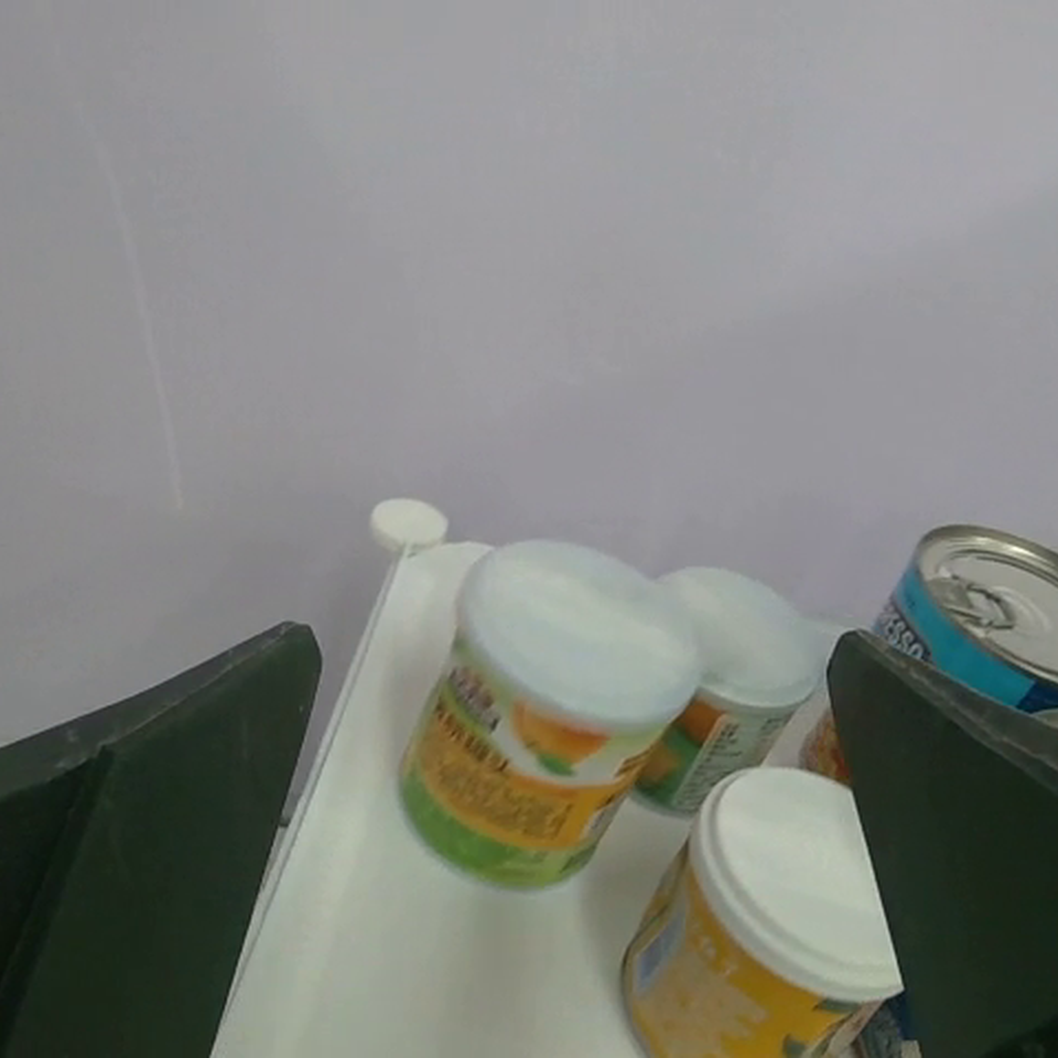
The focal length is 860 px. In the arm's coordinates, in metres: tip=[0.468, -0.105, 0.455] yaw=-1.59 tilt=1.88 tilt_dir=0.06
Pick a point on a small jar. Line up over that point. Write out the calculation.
Small jar: pixel (759, 957)
Spot straight below the gripper: (436, 1049)
Gap right in the image ≈ 0.067 m
Gap up in the image ≈ 0.000 m
Image right, in the arm's axes = (cos(yaw), sin(yaw)) = (cos(-1.59), sin(-1.59)) = (-0.019, -1.000)
Image up, in the arm's axes = (-sin(yaw), cos(yaw)) = (1.000, -0.019)
Move = gap right × image right + gap up × image up = 0.067 × (-0.019, -1.000) + 0.000 × (1.000, -0.019) = (-0.001, -0.067) m
Goal = tip + move = (0.468, -0.105) + (-0.001, -0.067) = (0.467, -0.172) m
Distance to move = √((-0.001)² + (-0.067)²) = 0.067 m
Lined up already (within 0.02 m)? 0.067 ≥ 0.02, so no
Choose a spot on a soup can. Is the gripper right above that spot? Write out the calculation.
Soup can: pixel (1012, 618)
Spot straight below the gripper: (436, 1049)
Gap right in the image ≈ 0.161 m
Gap up in the image ≈ 0.108 m
Image right, in the arm's axes = (cos(yaw), sin(yaw)) = (cos(-1.59), sin(-1.59)) = (-0.019, -1.000)
Image up, in the arm's axes = (-sin(yaw), cos(yaw)) = (1.000, -0.019)
Move = gap right × image right + gap up × image up = 0.161 × (-0.019, -1.000) + 0.108 × (1.000, -0.019) = (0.105, -0.163) m
Goal = tip + move = (0.468, -0.105) + (0.105, -0.163) = (0.573, -0.268) m
Distance to move = √(0.105² + (-0.163)²) = 0.194 m
Lined up (within 0.02 m)? 0.194 ≥ 0.02, so no
